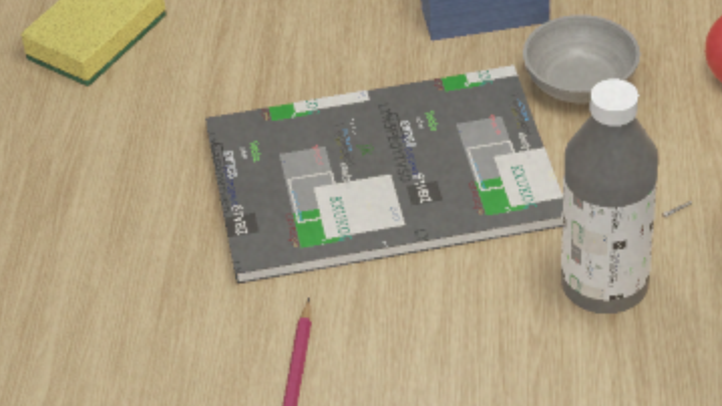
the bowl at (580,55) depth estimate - 1.54 m.
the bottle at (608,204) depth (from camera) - 1.27 m.
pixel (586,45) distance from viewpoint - 1.54 m.
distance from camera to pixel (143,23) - 1.58 m.
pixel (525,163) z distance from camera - 1.44 m.
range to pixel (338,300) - 1.38 m.
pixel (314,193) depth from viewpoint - 1.43 m.
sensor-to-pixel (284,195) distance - 1.44 m.
